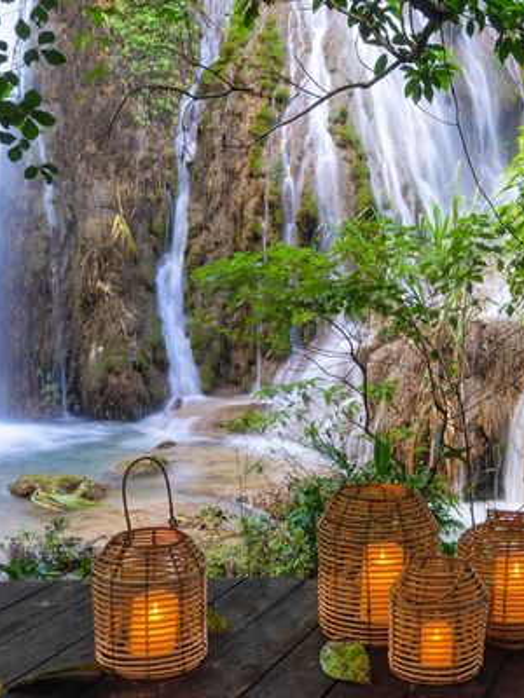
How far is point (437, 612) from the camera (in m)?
1.779
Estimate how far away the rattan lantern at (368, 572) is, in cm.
198.0
